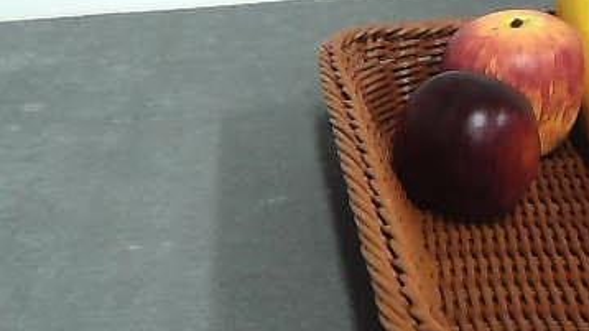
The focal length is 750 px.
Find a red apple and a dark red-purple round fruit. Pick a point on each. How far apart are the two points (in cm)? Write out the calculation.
Red apple: at (527, 61), depth ≈ 35.2 cm
Dark red-purple round fruit: at (466, 145), depth ≈ 32.3 cm
Gap in the image plane ≈ 5.8 cm
Depth gap = 35.2 - 32.3 = 2.9 cm
Distance = sqrt(gap in the image plane^2 + depth gap^2) = sqrt(5.8^2 + 2.9^2) = 6.5 cm
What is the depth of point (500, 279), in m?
0.313
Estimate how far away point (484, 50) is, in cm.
36.3
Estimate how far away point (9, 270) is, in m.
0.368
